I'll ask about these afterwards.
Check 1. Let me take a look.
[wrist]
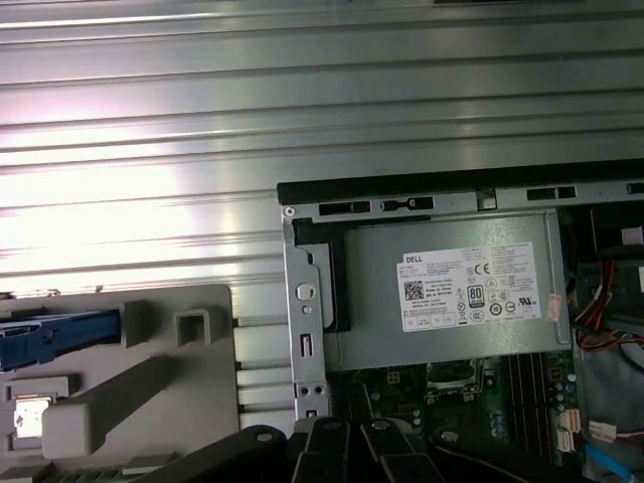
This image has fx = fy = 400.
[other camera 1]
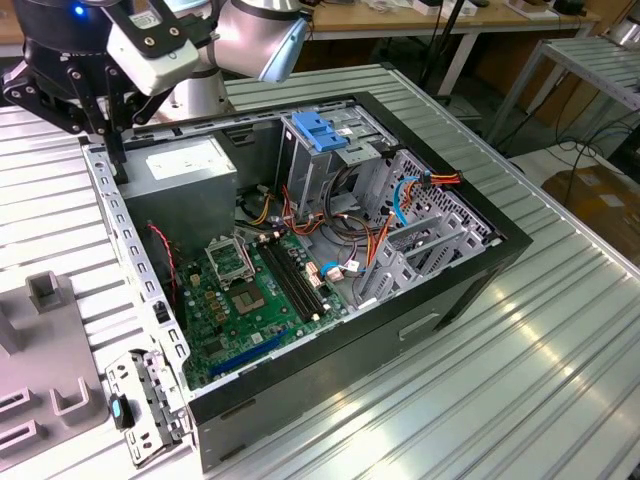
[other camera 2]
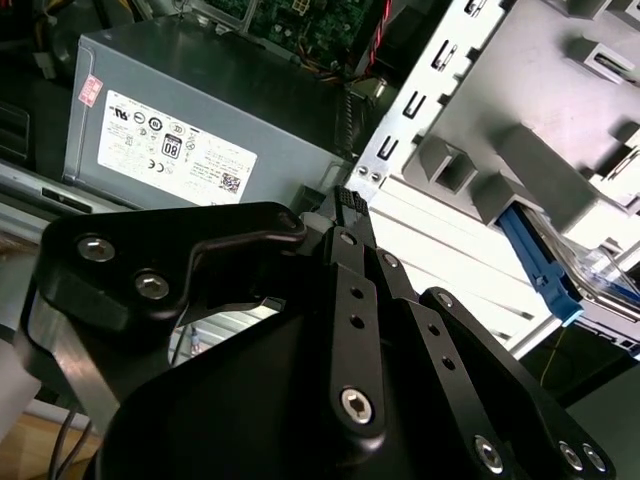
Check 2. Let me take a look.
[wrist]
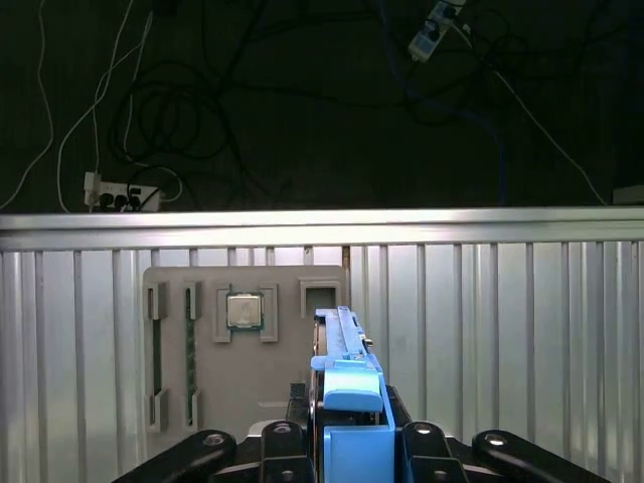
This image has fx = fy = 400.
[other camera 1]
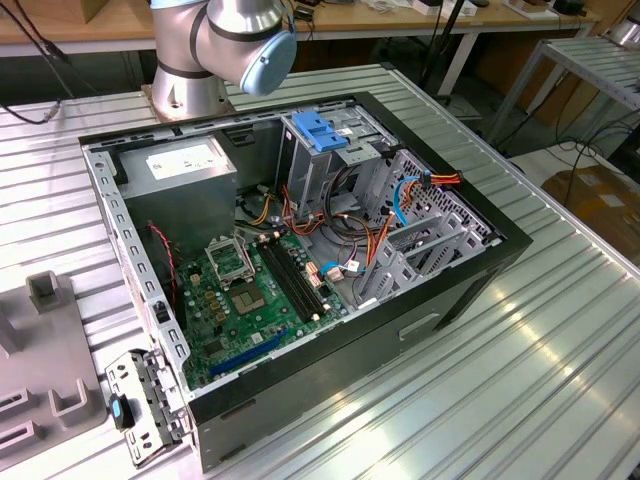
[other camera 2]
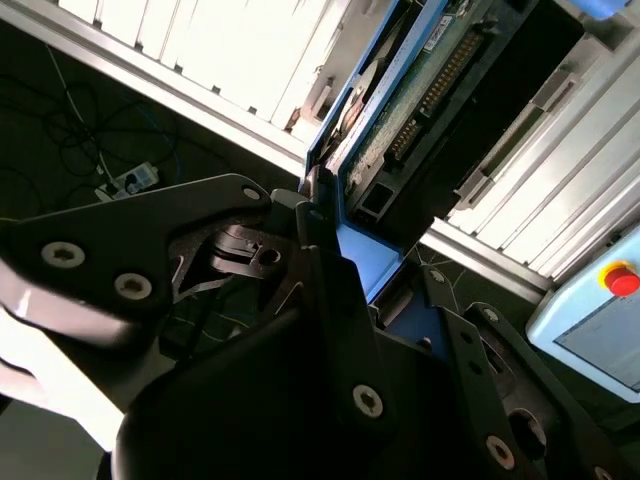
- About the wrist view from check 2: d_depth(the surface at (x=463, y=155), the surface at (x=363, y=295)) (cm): 85.1
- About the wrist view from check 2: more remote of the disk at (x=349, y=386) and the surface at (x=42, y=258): surface at (x=42, y=258)
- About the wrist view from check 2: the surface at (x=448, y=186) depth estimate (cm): 126.9
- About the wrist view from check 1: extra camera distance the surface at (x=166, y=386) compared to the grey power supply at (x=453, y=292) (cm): 14.3
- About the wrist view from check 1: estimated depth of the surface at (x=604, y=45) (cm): 39.4
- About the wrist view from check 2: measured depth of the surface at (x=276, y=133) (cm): 123.8
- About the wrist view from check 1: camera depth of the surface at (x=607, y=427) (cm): 35.3
